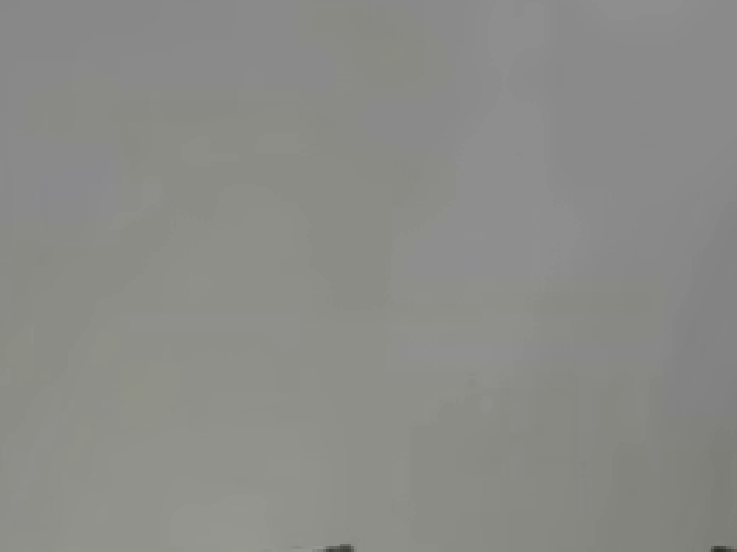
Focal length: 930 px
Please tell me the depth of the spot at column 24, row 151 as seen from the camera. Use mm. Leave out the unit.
679

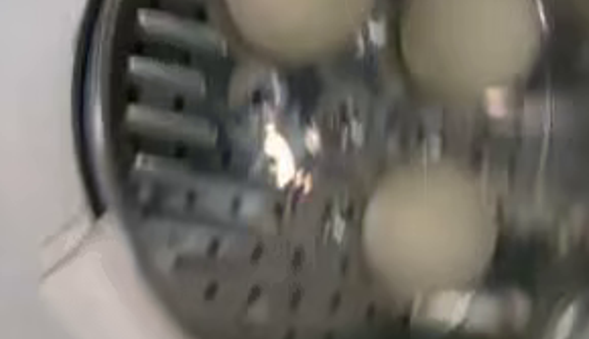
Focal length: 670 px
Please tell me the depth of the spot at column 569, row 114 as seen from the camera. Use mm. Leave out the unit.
417

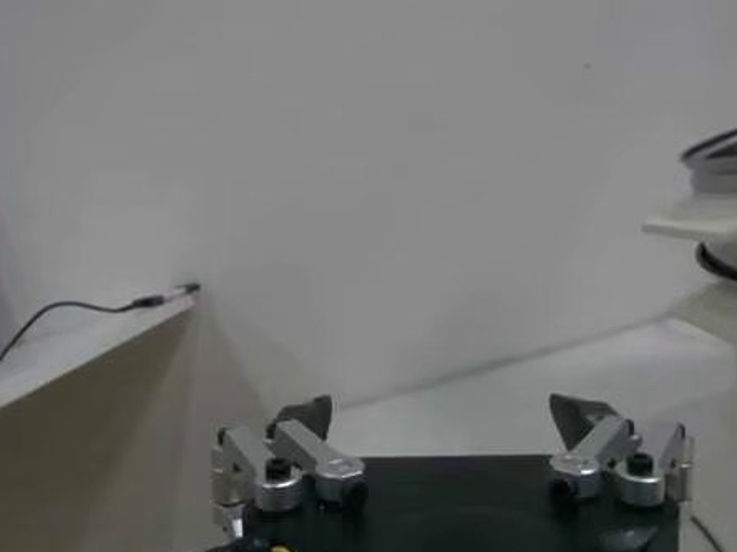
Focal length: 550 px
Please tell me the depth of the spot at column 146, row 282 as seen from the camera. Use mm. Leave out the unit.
750

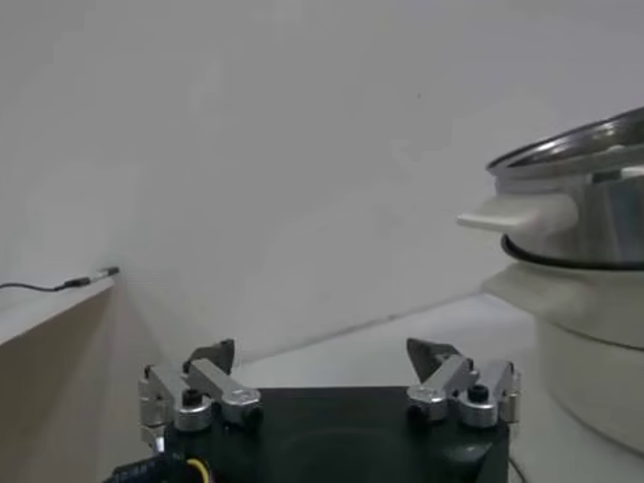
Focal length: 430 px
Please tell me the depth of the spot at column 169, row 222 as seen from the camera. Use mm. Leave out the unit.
688

